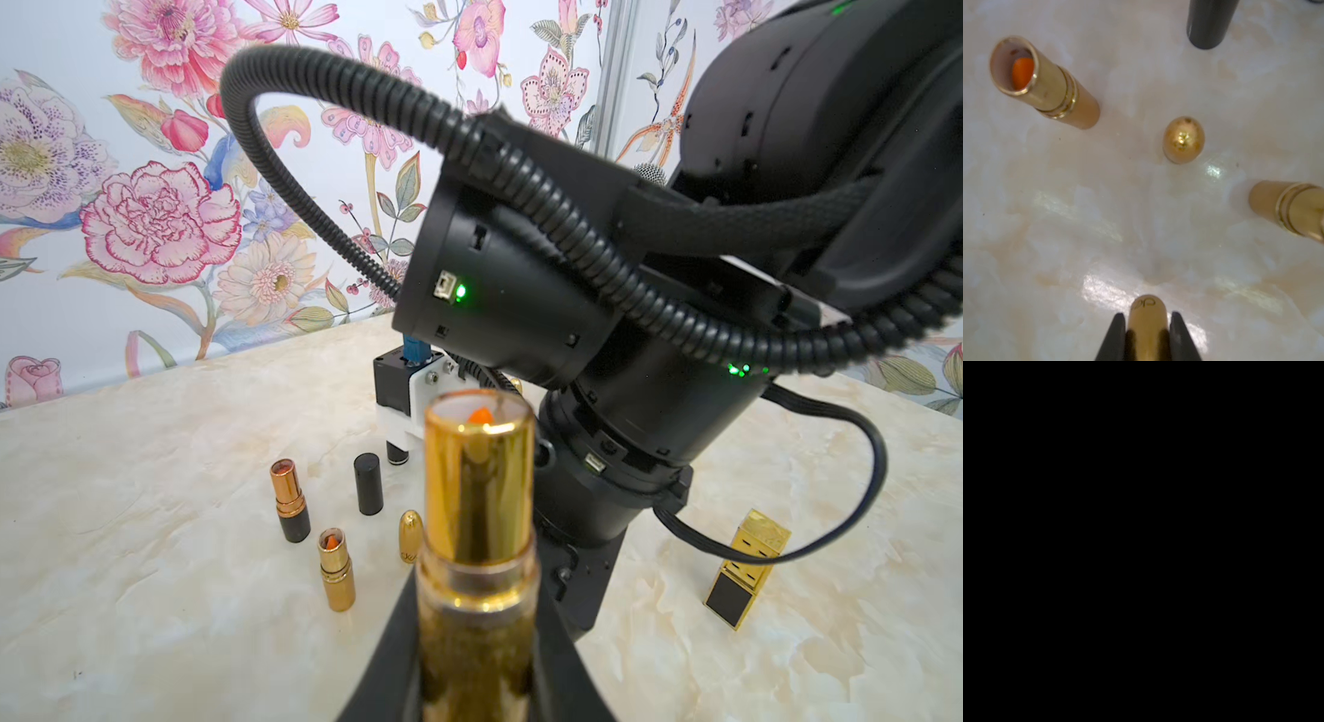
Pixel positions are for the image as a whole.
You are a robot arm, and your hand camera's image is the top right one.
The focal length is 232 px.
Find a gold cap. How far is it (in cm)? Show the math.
Pixel: (1147, 357)
Edge pixels: (1125, 346), (1170, 348)
Span in pixels = sqrt((1170 - 1125)**2 + (348 - 346)**2) = 45 px
Real span ~ 1.5 cm
Depth = focal length * real span / span in pixels = 232 * 1.5 / 45 = 7.7 cm
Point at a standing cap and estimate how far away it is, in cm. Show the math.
Pixel: (1183, 139)
Edge pixels: (1163, 136), (1204, 144)
Span in pixels = sqrt((1204 - 1163)**2 + (144 - 136)**2) = 42 px
Real span ~ 1.6 cm
Depth = focal length * real span / span in pixels = 232 * 1.6 / 42 = 8.8 cm
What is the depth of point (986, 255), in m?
0.141
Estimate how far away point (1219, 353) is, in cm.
13.2
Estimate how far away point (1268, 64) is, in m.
0.117
